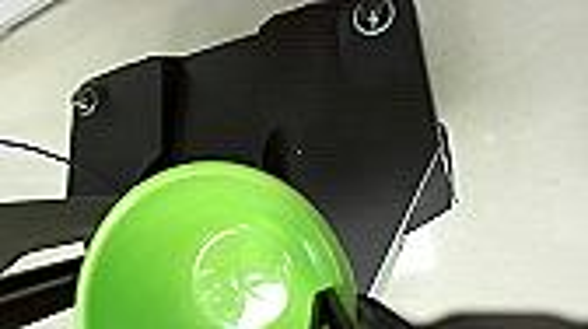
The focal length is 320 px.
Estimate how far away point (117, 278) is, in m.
0.153
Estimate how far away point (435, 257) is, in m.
0.654
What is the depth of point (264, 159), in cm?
42.3
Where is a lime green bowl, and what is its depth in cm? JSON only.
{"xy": [215, 253], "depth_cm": 17.7}
